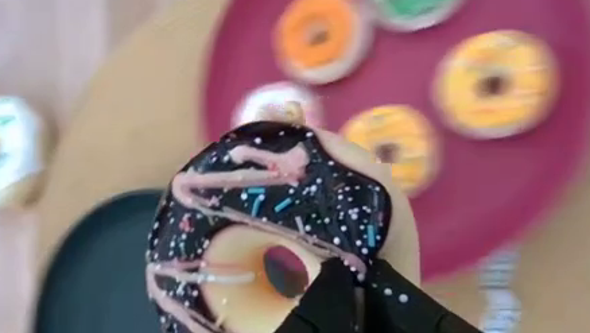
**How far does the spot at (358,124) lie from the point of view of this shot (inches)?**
9.3 inches

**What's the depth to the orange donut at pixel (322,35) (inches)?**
9.5 inches

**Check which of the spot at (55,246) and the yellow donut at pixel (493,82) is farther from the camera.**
The spot at (55,246)

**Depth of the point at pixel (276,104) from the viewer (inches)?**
10.0 inches

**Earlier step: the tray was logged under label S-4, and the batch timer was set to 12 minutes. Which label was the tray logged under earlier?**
The tray was logged under label S-4.

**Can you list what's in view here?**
I can see a chocolate-iced donut up close, several donuts with yellow, orange, green and pale icing, a pinkish-red plate, a dark plate, a tan round surface and the dark tips of a gripper.

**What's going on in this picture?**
A dark gripper is at a chocolate-iced donut with pink drizzle and sprinkles, seen close to the camera. Behind it, blurry donuts with colourful icing sit on a pinkish-red plate, and part of a dark plate shows at the lower left.

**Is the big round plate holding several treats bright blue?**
No, that plate is a deep pinkish-red.

